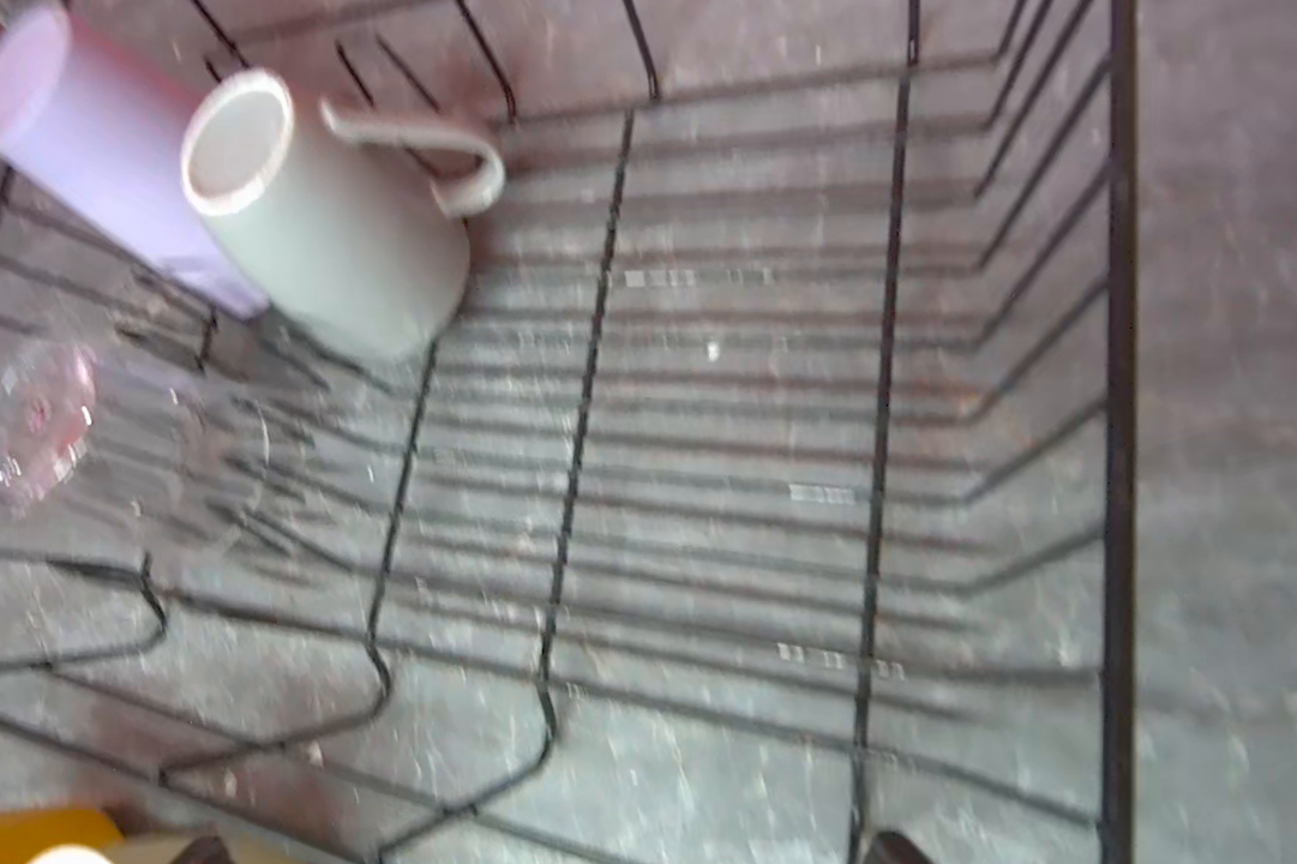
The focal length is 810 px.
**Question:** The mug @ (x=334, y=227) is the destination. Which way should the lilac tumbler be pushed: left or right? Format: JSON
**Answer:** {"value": "right"}

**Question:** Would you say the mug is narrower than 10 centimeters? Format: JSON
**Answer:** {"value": true}

